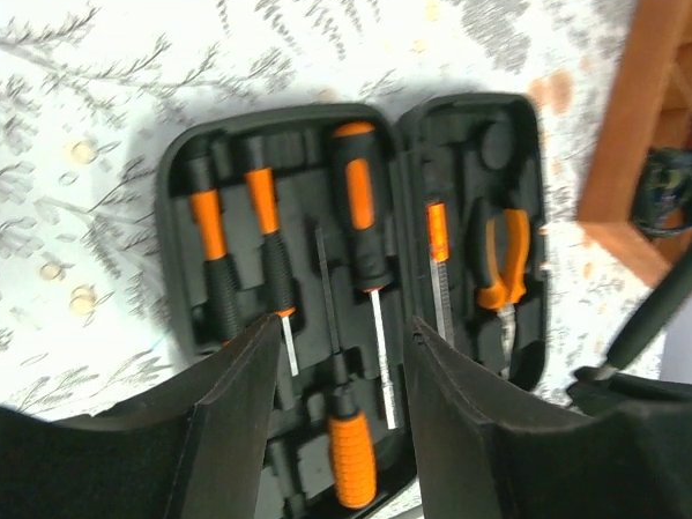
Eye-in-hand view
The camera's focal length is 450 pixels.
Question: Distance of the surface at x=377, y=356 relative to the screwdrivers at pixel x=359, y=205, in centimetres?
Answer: 9.9 centimetres

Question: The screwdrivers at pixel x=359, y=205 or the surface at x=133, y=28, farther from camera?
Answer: the screwdrivers at pixel x=359, y=205

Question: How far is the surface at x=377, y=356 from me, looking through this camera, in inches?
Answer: 11.2 inches

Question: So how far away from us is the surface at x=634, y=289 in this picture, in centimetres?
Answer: 57.1 centimetres

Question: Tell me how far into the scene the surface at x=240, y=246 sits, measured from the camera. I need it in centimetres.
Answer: 22.1 centimetres

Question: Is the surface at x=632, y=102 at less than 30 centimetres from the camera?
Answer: no

